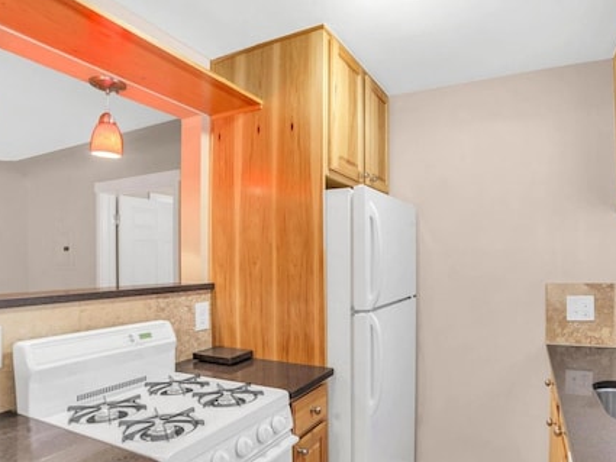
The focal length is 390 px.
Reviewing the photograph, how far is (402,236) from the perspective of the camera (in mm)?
2059

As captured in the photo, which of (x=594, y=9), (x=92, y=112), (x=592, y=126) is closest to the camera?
(x=594, y=9)

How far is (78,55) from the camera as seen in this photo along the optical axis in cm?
159

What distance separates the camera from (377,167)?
230 centimetres

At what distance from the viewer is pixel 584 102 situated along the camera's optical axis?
196 centimetres

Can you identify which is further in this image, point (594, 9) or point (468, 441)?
point (468, 441)

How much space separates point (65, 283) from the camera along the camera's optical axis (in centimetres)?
329

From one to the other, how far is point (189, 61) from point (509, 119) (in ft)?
5.64

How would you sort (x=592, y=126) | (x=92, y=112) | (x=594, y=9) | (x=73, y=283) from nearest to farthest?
(x=594, y=9) → (x=592, y=126) → (x=92, y=112) → (x=73, y=283)

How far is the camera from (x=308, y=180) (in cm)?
178

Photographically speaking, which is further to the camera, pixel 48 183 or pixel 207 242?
pixel 48 183

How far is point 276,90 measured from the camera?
1896 millimetres

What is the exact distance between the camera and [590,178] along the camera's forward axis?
1.93m

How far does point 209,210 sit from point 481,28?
63.1 inches

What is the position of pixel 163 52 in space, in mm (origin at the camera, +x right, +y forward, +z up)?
(-530, 1555, 669)

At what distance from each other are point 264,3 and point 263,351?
1533 mm

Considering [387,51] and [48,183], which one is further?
[48,183]

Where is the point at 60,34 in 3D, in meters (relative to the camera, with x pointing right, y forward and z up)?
(-0.82, 1.45, 0.67)

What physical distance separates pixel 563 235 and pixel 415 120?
1.11m

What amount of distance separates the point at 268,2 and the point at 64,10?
0.72 metres

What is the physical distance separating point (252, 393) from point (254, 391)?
0.05ft

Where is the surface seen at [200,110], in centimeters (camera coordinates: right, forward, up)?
(-53, 208, 61)

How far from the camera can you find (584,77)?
1962 mm
